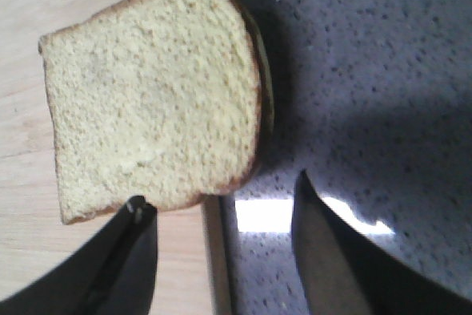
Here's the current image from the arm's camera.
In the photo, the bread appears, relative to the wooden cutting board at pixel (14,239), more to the right.
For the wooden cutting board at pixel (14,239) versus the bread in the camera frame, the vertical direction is down.
